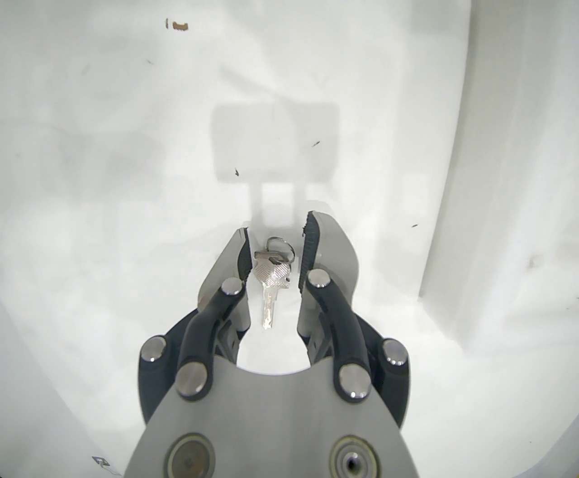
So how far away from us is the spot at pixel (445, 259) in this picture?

Its depth is about 12.1 cm.

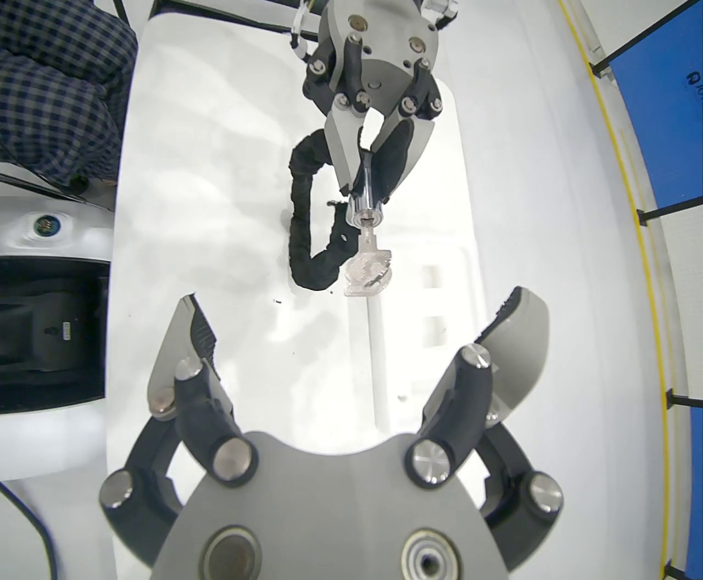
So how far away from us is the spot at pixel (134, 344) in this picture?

Its depth is about 31.8 cm.

